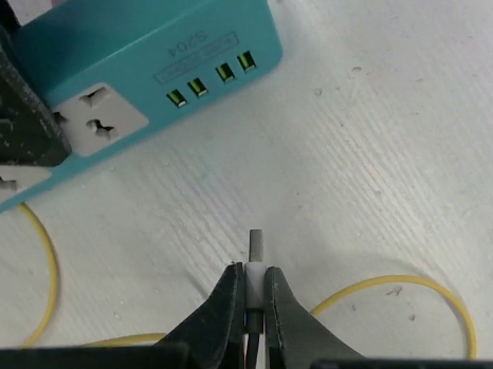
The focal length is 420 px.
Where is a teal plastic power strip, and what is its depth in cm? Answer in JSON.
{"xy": [152, 42], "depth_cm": 13.5}
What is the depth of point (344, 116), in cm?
18.3
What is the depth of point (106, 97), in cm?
14.8
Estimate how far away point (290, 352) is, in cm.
7.5
